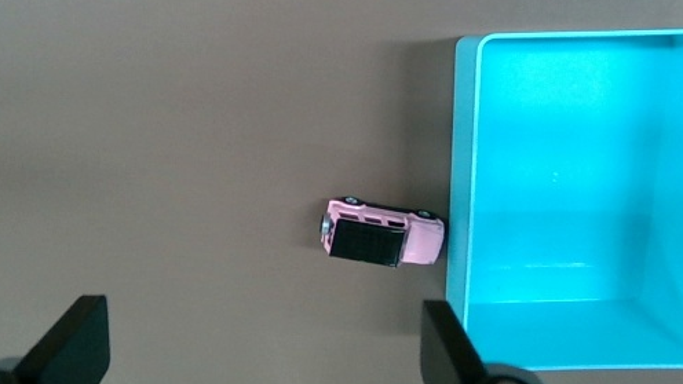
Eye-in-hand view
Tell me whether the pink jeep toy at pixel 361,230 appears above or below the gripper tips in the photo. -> above
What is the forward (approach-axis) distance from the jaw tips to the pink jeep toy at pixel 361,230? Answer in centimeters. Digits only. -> 35.9
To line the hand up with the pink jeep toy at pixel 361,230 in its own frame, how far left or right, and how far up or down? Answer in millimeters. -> right by 71; down by 98
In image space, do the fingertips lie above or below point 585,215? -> below
